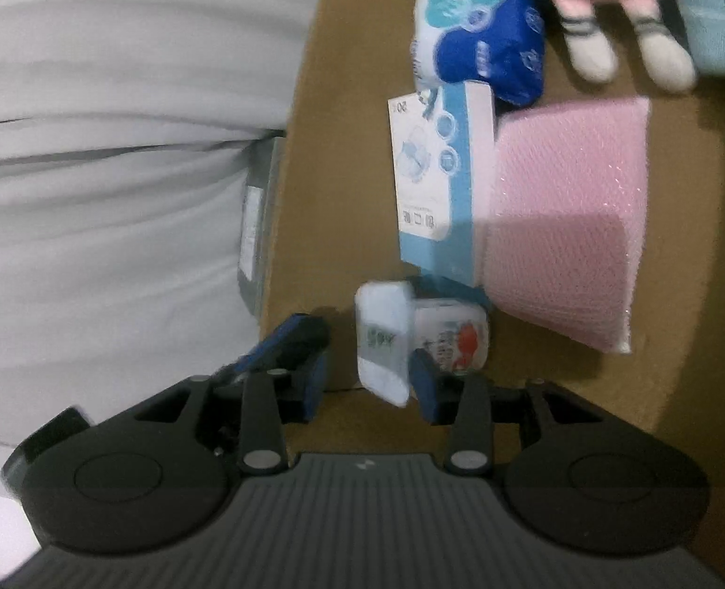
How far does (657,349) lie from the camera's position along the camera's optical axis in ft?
0.361

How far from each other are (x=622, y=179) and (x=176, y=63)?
118.6 centimetres

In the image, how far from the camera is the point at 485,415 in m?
0.073

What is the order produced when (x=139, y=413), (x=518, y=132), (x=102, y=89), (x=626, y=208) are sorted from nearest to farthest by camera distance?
1. (x=139, y=413)
2. (x=626, y=208)
3. (x=518, y=132)
4. (x=102, y=89)

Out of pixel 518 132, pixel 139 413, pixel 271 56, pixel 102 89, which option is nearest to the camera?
pixel 139 413

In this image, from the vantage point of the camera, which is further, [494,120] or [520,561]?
[494,120]

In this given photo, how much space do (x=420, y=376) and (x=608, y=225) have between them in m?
0.088

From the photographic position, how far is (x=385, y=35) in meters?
0.225

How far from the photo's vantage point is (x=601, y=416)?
0.065m

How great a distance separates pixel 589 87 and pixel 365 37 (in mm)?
176

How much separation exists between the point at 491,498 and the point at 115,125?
1.198 m

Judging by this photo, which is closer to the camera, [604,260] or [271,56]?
[604,260]

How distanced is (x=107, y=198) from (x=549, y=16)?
1192 millimetres

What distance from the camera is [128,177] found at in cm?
89.1

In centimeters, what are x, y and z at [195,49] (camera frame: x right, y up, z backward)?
(-53.1, 76.1, -81.4)

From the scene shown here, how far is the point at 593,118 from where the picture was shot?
0.339 feet

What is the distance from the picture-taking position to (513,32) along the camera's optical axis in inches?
5.25

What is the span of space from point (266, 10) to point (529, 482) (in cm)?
131.2

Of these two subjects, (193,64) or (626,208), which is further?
(193,64)

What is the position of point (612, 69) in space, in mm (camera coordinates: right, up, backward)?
(120, 106, -110)

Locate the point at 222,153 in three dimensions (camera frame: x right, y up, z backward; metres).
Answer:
(-0.484, 0.480, -1.076)

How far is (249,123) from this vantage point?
98.8 cm

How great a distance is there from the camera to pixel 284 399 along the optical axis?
92mm
